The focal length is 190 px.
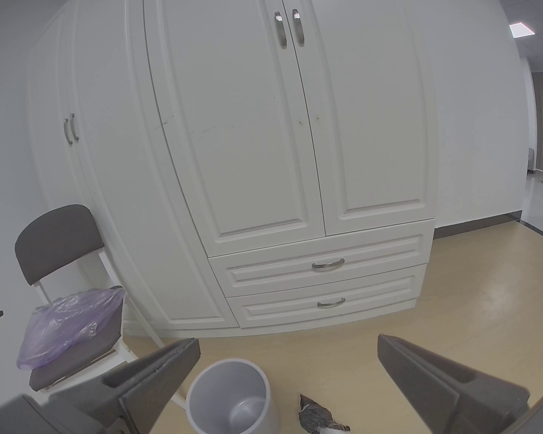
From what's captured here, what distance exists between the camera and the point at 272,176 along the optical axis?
534mm

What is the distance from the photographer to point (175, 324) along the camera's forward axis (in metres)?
0.780

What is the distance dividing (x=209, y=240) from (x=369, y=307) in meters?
0.672

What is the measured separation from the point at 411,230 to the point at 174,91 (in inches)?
32.88

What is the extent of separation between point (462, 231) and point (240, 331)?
1686 mm

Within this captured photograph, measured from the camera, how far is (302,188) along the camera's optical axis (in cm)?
54.1

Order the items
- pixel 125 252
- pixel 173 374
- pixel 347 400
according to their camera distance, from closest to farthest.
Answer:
1. pixel 173 374
2. pixel 347 400
3. pixel 125 252

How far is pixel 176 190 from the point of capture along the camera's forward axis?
0.562 metres

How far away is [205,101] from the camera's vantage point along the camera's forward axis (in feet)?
1.559

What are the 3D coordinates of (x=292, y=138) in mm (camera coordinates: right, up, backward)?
(53, 209, -497)

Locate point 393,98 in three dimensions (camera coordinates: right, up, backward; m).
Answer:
(0.324, 0.336, -0.433)

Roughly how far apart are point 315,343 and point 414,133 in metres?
0.829

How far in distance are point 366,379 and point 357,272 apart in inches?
15.31

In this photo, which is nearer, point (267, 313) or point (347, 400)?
point (347, 400)

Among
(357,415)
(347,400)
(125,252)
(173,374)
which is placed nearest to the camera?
(173,374)

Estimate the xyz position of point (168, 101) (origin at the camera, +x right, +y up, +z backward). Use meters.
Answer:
(-0.290, 0.329, -0.476)

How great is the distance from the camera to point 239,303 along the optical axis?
2.294 ft

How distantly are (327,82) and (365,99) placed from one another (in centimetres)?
11.1

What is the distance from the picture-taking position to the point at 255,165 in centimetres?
52.7

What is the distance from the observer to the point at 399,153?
0.481 meters

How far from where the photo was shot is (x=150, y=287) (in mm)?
707

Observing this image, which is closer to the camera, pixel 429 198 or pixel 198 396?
pixel 198 396

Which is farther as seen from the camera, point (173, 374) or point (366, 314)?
point (366, 314)
